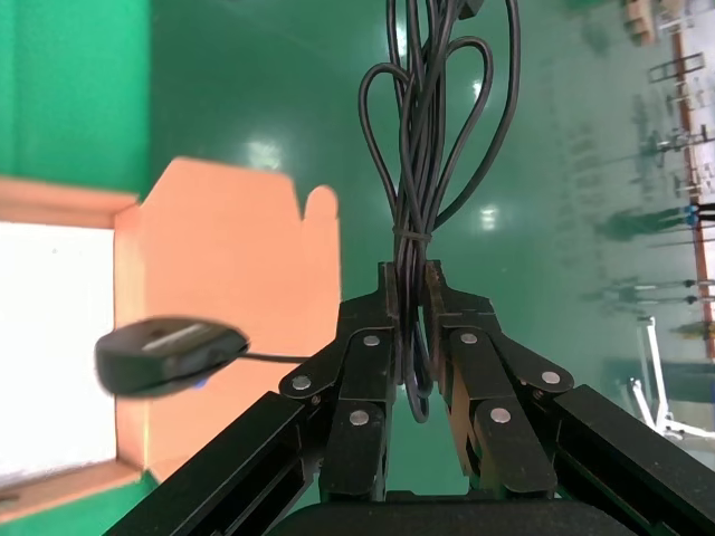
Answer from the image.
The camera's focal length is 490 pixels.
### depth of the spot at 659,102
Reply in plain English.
It's 398.1 centimeters away.

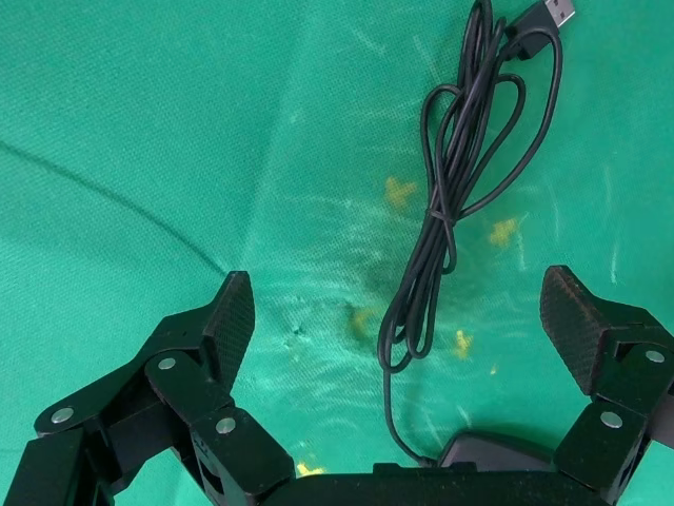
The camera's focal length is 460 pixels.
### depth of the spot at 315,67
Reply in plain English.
It's 17.8 centimeters away.

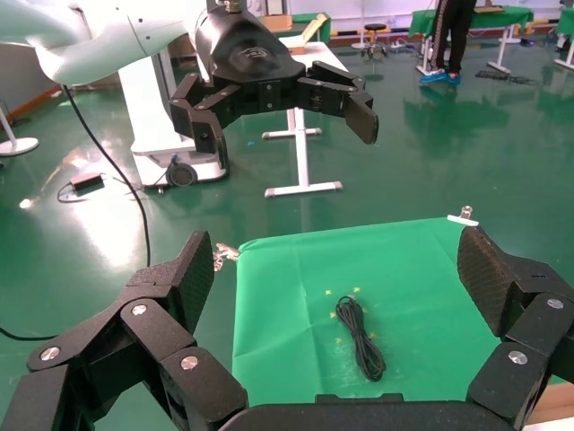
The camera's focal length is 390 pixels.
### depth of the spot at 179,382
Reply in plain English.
It's 7.8 centimeters away.

